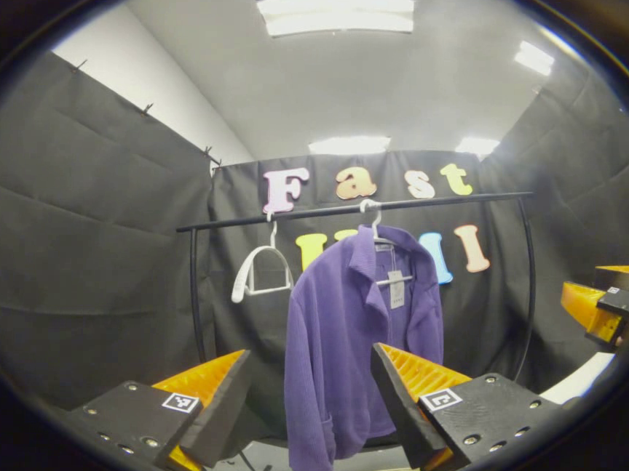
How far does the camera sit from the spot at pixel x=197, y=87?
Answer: I'd say 171.7 centimeters.
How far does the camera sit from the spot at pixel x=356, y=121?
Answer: I'd say 259.3 centimeters.
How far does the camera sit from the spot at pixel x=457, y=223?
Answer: I'd say 111.8 centimeters.
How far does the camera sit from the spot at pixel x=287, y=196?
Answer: I'd say 133.3 centimeters.
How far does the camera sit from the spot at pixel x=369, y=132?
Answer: I'd say 278.2 centimeters.
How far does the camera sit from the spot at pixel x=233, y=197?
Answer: I'd say 134.5 centimeters.
